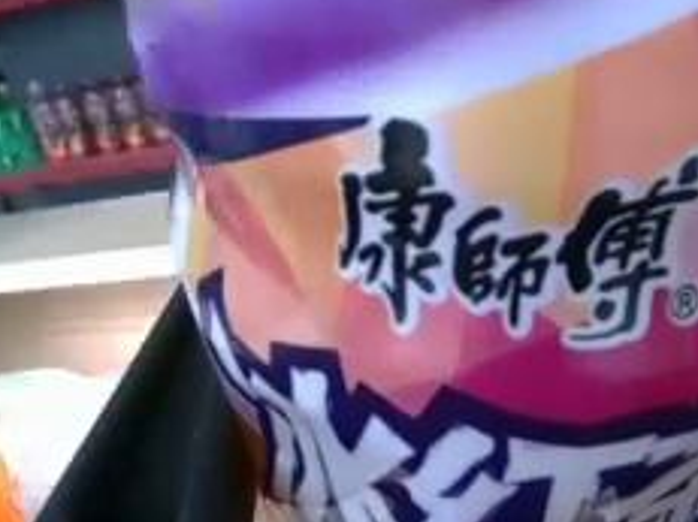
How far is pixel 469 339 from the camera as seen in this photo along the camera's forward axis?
68mm

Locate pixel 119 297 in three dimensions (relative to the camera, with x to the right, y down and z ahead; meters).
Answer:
(-0.174, 0.028, 0.754)

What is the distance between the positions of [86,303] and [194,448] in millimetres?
707

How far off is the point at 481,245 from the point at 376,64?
14 millimetres

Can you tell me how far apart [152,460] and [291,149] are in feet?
0.116

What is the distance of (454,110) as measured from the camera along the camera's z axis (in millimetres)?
61

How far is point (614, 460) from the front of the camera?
7.4 cm

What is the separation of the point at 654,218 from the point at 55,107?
2.121 metres

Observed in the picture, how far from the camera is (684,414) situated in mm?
73

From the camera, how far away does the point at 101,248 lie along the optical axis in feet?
2.094

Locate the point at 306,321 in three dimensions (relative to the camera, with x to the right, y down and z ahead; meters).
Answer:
(-0.003, 0.004, 0.072)

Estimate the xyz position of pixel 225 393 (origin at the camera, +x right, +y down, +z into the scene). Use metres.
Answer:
(-0.011, 0.012, 0.090)

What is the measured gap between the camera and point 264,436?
8.6 cm

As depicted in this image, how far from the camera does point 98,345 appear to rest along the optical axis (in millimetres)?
783

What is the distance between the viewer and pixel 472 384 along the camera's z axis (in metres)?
0.070

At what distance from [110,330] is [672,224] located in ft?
2.423

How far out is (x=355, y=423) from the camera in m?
0.076
